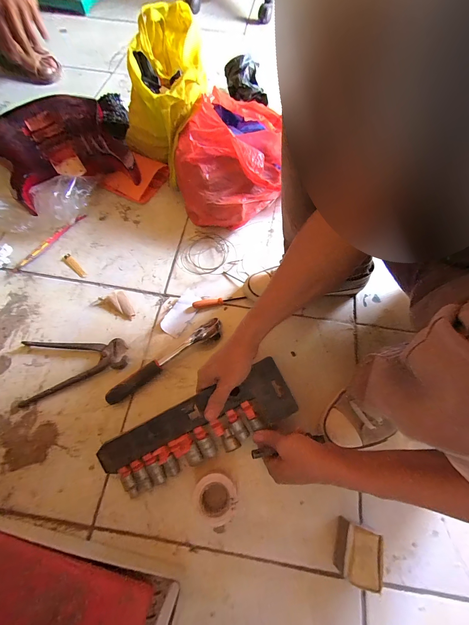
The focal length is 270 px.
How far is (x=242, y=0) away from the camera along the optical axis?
4.176 feet

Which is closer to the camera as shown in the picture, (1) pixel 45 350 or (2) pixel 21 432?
(2) pixel 21 432

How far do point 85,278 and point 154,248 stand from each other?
0.525 feet

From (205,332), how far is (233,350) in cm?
12.0

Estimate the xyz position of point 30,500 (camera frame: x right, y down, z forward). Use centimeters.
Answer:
(-31.3, 28.8, 41.6)

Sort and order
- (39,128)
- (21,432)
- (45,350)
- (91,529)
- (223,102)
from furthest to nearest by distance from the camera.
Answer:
(39,128), (223,102), (45,350), (21,432), (91,529)

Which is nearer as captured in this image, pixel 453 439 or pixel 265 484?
pixel 453 439

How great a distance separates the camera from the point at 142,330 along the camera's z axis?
540 mm

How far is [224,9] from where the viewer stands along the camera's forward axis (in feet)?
4.076

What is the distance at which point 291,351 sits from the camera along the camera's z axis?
1.750ft

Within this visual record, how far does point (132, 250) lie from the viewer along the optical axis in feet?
2.035

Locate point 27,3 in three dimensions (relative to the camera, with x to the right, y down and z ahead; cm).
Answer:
(-44.0, -65.6, 57.7)

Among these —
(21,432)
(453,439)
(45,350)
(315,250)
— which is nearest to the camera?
(453,439)

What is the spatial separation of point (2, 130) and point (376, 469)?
1088 mm

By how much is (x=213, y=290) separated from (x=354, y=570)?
19.29 inches

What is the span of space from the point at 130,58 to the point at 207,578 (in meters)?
0.926

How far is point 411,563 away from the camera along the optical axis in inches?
15.66

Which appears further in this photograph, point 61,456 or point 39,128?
point 39,128

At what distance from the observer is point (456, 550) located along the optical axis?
0.404m

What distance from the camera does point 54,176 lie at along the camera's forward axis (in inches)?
24.25

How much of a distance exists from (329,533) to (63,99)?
113.7 cm

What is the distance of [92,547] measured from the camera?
39.8 cm

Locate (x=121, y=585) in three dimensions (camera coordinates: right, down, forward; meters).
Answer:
(-0.145, 0.350, 0.348)
